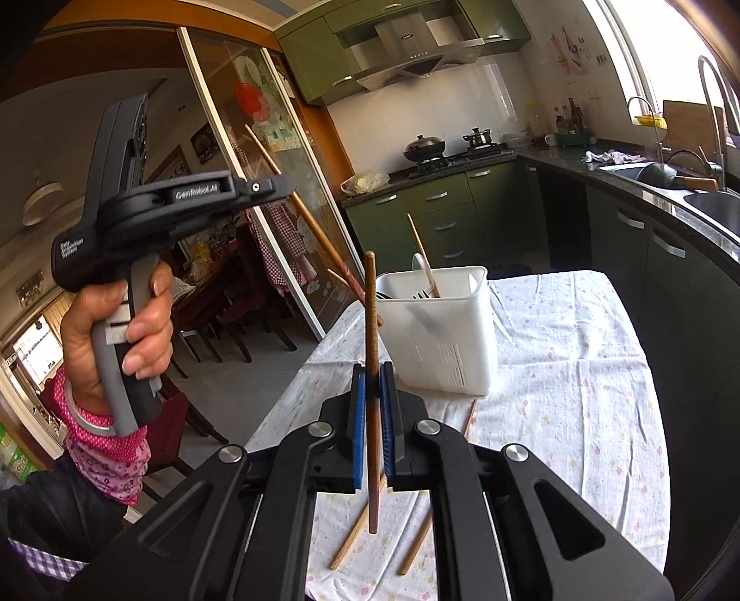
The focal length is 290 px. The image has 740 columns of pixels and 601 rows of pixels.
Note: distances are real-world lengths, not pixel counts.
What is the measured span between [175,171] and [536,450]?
3977 millimetres

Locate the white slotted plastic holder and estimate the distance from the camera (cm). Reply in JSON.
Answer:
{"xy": [444, 341], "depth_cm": 31.0}

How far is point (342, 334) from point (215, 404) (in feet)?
5.918

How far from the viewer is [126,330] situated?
129mm

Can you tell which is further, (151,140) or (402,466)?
(151,140)

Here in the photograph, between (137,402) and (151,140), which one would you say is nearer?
(137,402)

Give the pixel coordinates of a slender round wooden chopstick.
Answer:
(371, 324)

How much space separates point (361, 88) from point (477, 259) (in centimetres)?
165.2

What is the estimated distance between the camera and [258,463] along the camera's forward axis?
2.79 inches

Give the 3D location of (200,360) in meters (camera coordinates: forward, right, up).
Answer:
(2.616, -1.769, -0.583)

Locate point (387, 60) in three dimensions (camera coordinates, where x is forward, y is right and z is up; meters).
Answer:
(1.637, 0.155, 1.947)

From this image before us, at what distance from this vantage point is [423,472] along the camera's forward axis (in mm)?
69

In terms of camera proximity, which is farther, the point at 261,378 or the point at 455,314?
the point at 261,378

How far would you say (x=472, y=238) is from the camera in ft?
6.141

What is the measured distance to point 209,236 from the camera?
2.982 meters

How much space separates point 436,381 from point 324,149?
205.9 centimetres

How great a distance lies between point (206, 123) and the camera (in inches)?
87.32

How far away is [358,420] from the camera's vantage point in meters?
0.091

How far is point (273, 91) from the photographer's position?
4.506 ft

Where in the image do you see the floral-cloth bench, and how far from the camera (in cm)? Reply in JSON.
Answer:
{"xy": [579, 371], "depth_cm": 28.7}
